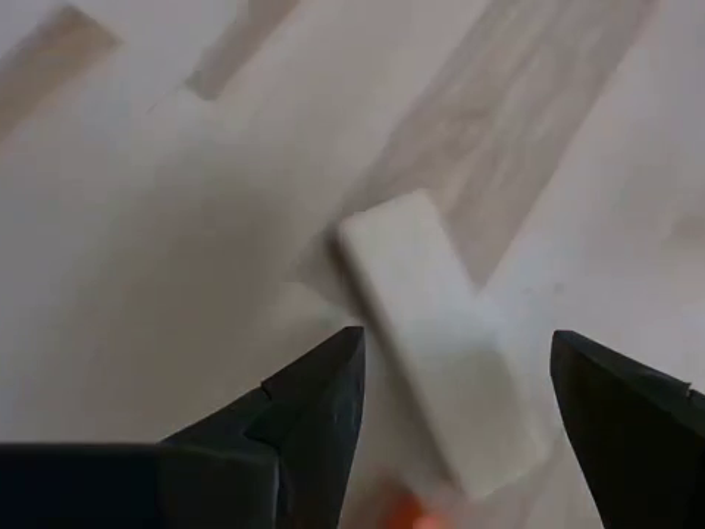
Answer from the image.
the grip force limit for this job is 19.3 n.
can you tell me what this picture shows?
a pale rectangular block lies on a light wood-look surface between two open black gripper jaws, with a bit of something orange-red at the bottom edge.

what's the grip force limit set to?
19.3 n

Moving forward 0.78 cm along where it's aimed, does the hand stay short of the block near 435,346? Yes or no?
Yes

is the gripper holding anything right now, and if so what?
nothing, the jaws are open

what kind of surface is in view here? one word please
wood

